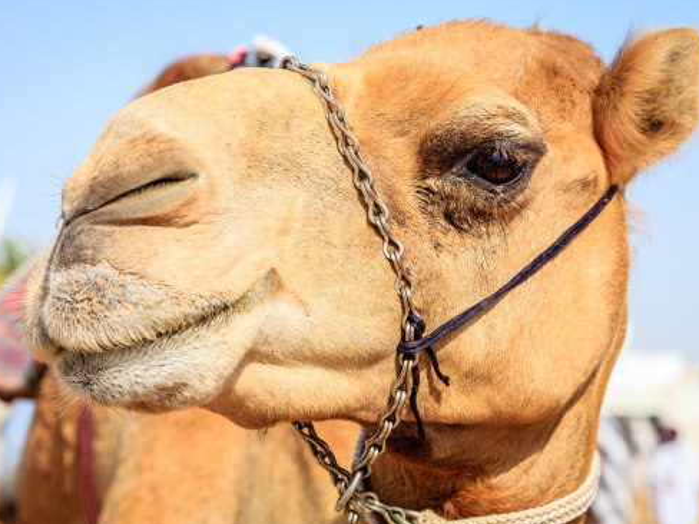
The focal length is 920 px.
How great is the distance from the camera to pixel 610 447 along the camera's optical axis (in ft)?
32.6

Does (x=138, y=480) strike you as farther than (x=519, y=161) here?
Yes

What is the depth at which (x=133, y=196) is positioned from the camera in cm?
177

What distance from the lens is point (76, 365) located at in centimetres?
177

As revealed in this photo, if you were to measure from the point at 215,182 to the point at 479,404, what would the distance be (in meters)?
0.80

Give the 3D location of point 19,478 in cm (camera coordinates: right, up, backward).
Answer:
(-151, -99, -418)

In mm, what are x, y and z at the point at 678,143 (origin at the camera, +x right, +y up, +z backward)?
(879, 316, -2446)

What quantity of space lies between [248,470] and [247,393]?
111cm

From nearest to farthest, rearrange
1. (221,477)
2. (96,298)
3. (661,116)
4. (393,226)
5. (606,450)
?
(96,298)
(393,226)
(661,116)
(221,477)
(606,450)

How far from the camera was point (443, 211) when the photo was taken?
2080 mm

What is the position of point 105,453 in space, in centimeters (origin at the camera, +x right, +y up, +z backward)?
(-91, -71, -341)

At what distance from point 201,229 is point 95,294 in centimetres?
23

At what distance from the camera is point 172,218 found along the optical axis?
1.76 m

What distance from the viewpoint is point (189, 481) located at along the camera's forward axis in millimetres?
2892

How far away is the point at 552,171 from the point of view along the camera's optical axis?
7.29 feet

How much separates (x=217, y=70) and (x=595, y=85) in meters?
1.58

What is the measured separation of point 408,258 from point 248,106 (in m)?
0.48

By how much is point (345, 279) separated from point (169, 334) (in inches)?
15.7

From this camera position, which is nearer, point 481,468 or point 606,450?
point 481,468

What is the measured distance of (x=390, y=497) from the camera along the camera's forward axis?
2272 millimetres

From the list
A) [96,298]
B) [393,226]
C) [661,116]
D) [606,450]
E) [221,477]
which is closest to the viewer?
[96,298]

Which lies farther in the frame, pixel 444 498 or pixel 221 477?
pixel 221 477

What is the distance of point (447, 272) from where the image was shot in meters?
2.06
